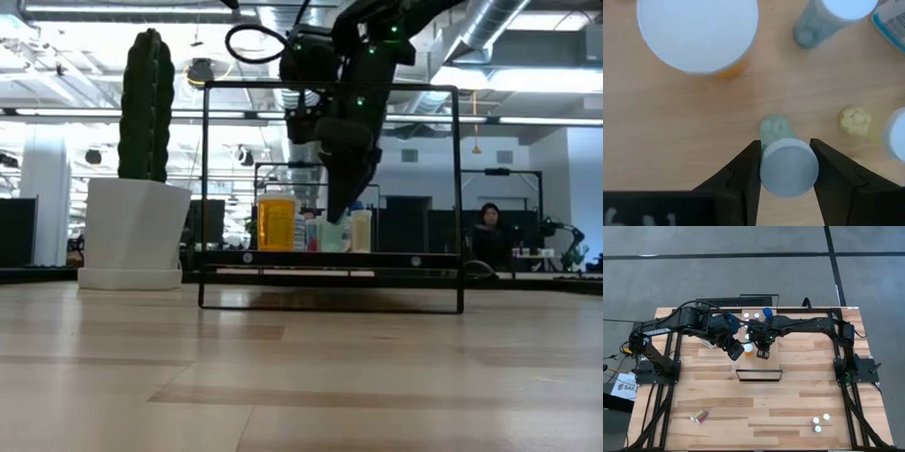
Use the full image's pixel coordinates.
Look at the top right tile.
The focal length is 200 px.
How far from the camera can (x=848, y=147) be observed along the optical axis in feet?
0.493

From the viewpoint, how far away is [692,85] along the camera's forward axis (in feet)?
0.476

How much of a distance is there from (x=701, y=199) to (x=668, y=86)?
122 millimetres

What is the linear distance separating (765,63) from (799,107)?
40 millimetres

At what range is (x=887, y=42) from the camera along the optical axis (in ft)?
0.472

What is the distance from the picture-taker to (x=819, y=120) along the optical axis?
148mm

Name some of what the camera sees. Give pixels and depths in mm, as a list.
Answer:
- small green bottle [775,128]: 142 mm
- wide white cap [697,31]: 77 mm

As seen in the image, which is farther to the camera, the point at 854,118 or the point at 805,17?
the point at 854,118

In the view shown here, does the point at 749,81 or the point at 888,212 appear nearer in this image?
the point at 888,212

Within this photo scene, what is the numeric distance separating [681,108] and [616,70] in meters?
0.050

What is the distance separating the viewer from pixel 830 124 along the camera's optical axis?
149 mm

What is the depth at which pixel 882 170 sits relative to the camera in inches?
6.02

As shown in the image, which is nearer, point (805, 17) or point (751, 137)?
point (805, 17)

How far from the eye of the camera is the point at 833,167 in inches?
2.88

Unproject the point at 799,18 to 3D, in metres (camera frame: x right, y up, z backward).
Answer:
(0.029, 0.059, -0.126)

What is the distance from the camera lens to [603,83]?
0.144 m

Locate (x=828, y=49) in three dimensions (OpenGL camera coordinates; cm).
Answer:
(5.3, 4.6, -14.4)

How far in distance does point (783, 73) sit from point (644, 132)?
0.108 meters
